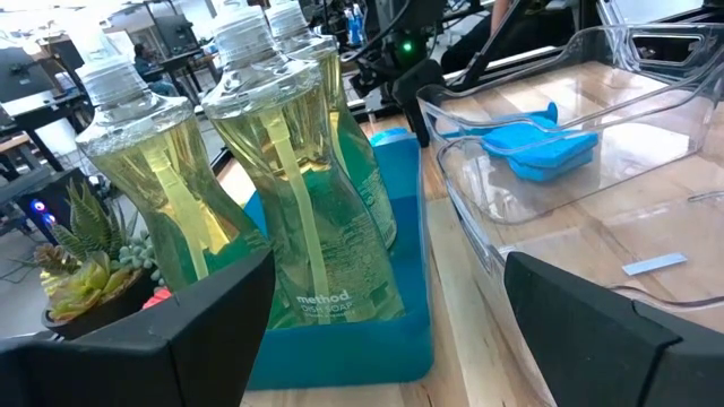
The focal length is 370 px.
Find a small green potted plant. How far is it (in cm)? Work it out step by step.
Location: (98, 266)
Endpoints: (62, 333), (123, 217)
Apparent size = √((123 − 62)² + (333 − 217)²) = 131 px
Real size ≈ 12.1 cm
Depth = focal length × real size ÷ apparent size = 370 × 12.1 ÷ 131 = 34.2 cm
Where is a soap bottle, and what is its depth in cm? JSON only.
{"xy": [265, 105], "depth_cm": 16.7}
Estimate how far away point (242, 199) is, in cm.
58.7
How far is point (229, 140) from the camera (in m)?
0.18
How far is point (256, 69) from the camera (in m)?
0.17
